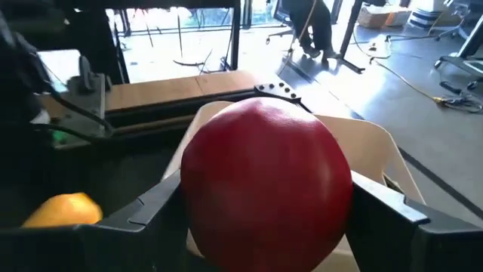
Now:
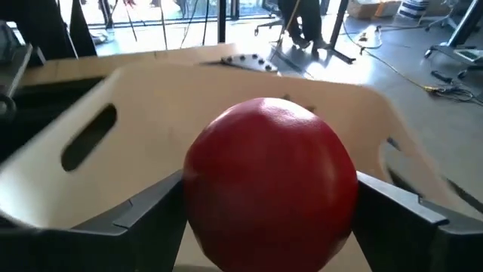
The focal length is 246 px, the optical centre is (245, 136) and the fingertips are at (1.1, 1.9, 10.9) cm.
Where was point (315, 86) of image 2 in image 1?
[334, 122]
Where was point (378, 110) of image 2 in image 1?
[380, 141]
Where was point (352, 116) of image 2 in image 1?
[363, 146]
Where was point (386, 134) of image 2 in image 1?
[386, 159]
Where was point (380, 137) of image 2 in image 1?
[382, 161]
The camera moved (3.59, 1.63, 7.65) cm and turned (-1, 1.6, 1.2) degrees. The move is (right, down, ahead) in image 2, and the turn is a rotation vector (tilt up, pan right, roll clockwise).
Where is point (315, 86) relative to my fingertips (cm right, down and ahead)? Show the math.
In image 1: (334, 122)
Lens distortion: small
With the camera's turn undone = (334, 122) rotated by (1, -1.6, -1.2) degrees = (326, 116)
Shift in y = 116 - 86 = 30 px
Pixels from centre = 116 - 136 = -20 px
Depth = (focal length × move down - pixels from centre × move ahead) / shift = (246 × 1.63 - (-20) × 7.65) / 30 = (400.98 - (-153)) / 30 = 553.98 / 30 = 18.5 cm
Right of the camera = (x - centre x) × depth / focal length = (315 - 245) × 18.5 / 246 = 5.3 cm
Down from the camera = (y - centre y) × depth / focal length = (86 - 136) × 18.5 / 246 = -3.8 cm
Offset = (right, down, depth) - fingertips = (5.3, -3.8, 18.5) - (1.1, 1.9, 10.9) = (4.2, -5.7, 7.6) cm
Would closing now pinch that exact spot? no
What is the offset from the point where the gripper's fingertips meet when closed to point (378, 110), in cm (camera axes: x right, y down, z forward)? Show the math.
In image 1: (380, 141)
Lens distortion: small
With the camera's turn undone = (380, 141) rotated by (1, -1.6, -1.2) degrees = (371, 134)
Shift in y = 134 - 110 = 24 px
Pixels from centre = 134 - 136 = -2 px
Depth = (focal length × move down - pixels from centre × move ahead) / shift = (246 × 1.63 - (-2) × 7.65) / 24 = (400.98 - (-15.3)) / 24 = 416.28 / 24 = 17.3 cm
Right of the camera = (x - centre x) × depth / focal length = (378 - 245) × 17.3 / 246 = 9.4 cm
Down from the camera = (y - centre y) × depth / focal length = (110 - 136) × 17.3 / 246 = -1.8 cm
Offset = (right, down, depth) - fingertips = (9.4, -1.8, 17.3) - (1.1, 1.9, 10.9) = (8.3, -3.7, 6.4) cm
Would closing now pinch that exact spot? no
